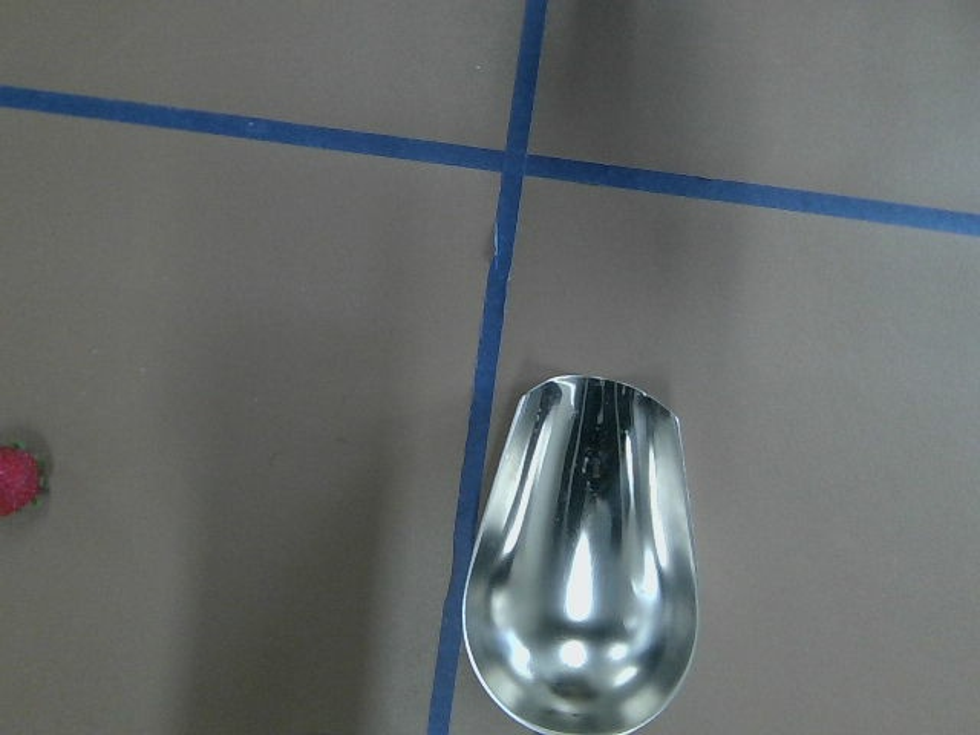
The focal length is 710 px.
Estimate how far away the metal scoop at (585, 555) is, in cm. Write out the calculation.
Real size ≈ 9.8 cm
Edges: (473, 555), (694, 555)
Size in pixels = 694 - 473 = 221 px
Depth = focal length × real size / size in pixels = 710 × 9.8 / 221 = 31.5 cm
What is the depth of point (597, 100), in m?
0.33
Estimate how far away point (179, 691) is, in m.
0.33
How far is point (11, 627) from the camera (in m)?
0.33
